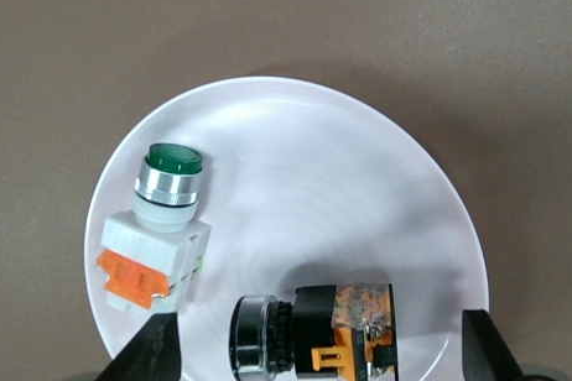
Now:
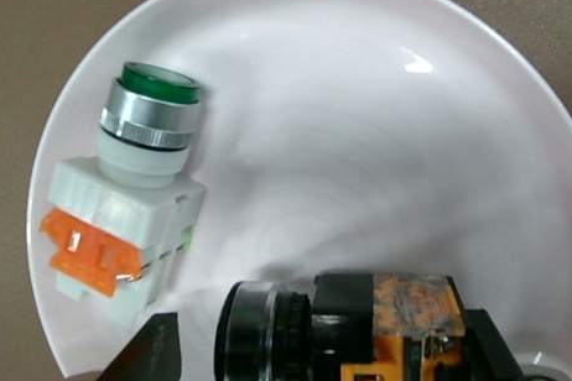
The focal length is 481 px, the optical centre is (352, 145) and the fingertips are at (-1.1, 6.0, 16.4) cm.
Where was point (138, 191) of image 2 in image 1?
[163, 235]
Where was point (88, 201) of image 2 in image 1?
[129, 244]
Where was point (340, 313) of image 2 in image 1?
[313, 314]
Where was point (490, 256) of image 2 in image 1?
[412, 269]
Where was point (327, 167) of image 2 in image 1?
[297, 211]
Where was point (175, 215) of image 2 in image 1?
[190, 250]
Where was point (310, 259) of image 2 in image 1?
[288, 274]
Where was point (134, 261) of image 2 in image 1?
[164, 284]
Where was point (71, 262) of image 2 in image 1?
[119, 286]
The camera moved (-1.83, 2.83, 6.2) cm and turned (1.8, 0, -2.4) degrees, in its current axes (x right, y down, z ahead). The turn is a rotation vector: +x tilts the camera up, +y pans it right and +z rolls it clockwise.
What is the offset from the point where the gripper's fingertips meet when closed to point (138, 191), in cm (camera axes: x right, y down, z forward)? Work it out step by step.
Same point in image 1: (163, 235)
Lens distortion: small
Without the rotation = (163, 235) rotated by (-1.8, 0, 2.4) degrees = (158, 243)
Parallax in y = 243 − 191 = 52 px
Pixels from centre = 243 − 145 = 98 px
Depth = (focal length × move down − pixels from centre × move ahead) ÷ parallax = (481 × 2.83 − 98 × 6.2) ÷ 52 = (1361.23 − 607.6) ÷ 52 = 753.63 ÷ 52 = 14.5 cm
Right of the camera = (x − centre x) × depth ÷ focal length = (138 − 352) × 14.5 ÷ 481 = -6.5 cm
Down from the camera = (y − centre y) × depth ÷ focal length = (191 − 145) × 14.5 ÷ 481 = 1.4 cm
From the fingertips = (right, down, depth) − fingertips = (-6.5, 1.4, 14.5) − (-1.1, 6.0, 16.4) = (-5.4, -4.6, -1.9) cm
Would closing now pinch that exact spot? no
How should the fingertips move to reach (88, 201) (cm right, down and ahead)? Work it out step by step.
Same point in image 1: (129, 244)
Lens distortion: small
Without the rotation = (129, 244) rotated by (-1.8, 0, 2.4) degrees = (123, 250)
Parallax in y = 250 − 201 = 49 px
Pixels from centre = 250 − 145 = 105 px
Depth = (focal length × move down − pixels from centre × move ahead) ÷ parallax = (481 × 2.83 − 105 × 6.2) ÷ 49 = (1361.23 − 651) ÷ 49 = 710.23 ÷ 49 = 14.5 cm
Right of the camera = (x − centre x) × depth ÷ focal length = (88 − 352) × 14.5 ÷ 481 = -8.0 cm
Down from the camera = (y − centre y) × depth ÷ focal length = (201 − 145) × 14.5 ÷ 481 = 1.7 cm
From the fingertips = (right, down, depth) − fingertips = (-8.0, 1.7, 14.5) − (-1.1, 6.0, 16.4) = (-6.9, -4.3, -1.9) cm
Would closing now pinch that exact spot? no
